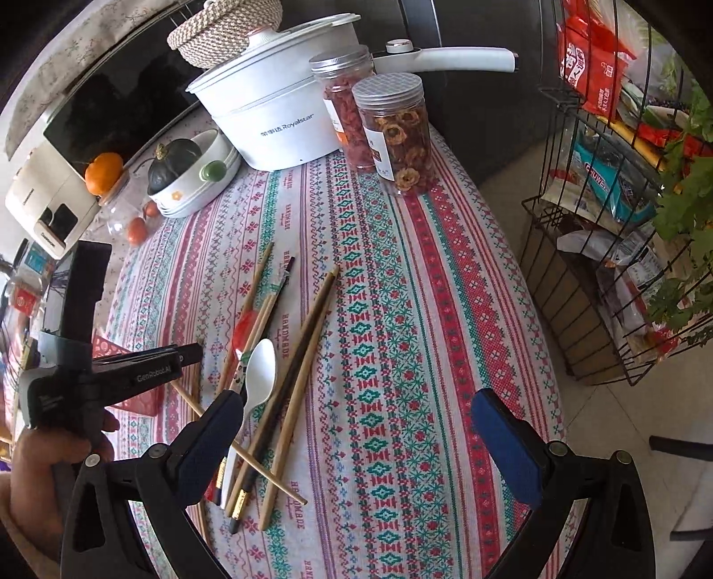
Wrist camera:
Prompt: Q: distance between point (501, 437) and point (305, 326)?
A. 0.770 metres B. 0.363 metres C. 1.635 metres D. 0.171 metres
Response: D. 0.171 metres

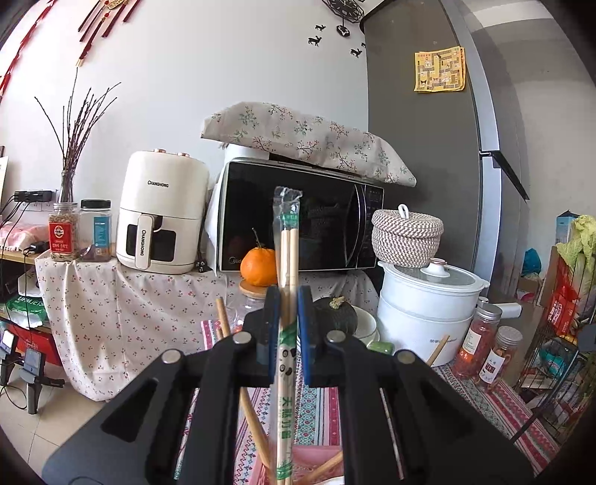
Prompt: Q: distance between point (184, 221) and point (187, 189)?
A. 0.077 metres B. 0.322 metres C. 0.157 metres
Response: A. 0.077 metres

